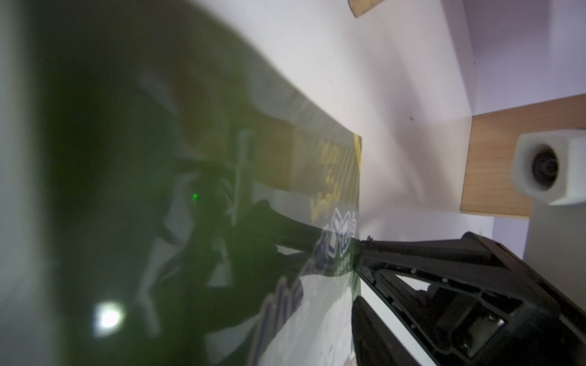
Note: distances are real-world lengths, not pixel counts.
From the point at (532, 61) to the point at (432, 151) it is 15 inches.
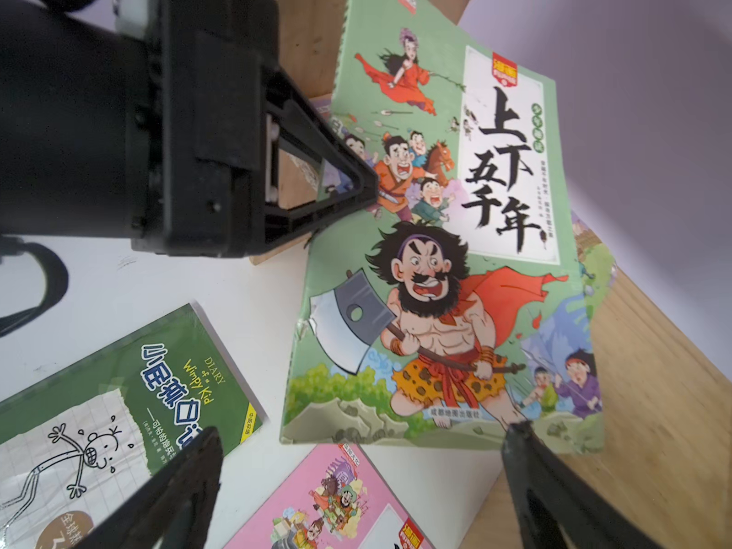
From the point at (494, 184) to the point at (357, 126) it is 4 inches.
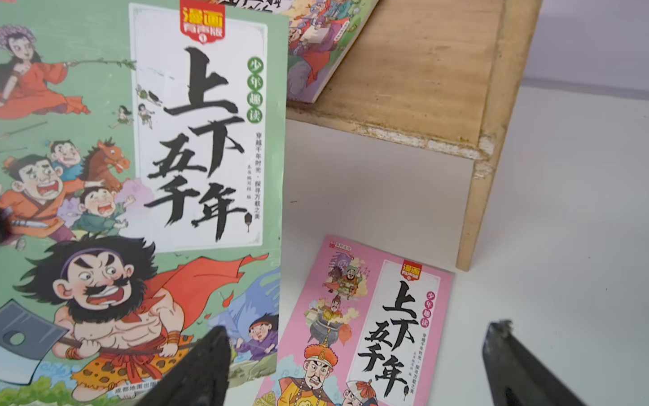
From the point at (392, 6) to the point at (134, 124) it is 10 inches.
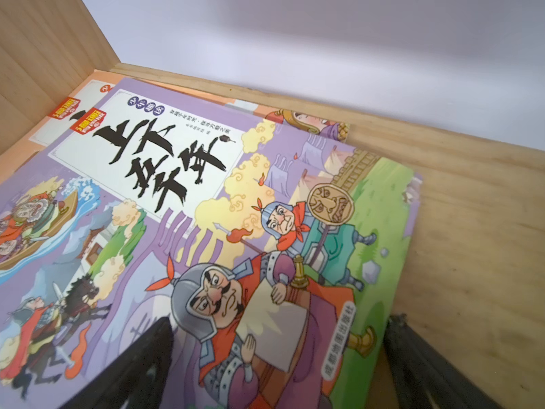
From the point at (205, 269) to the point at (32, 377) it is 3 inches.
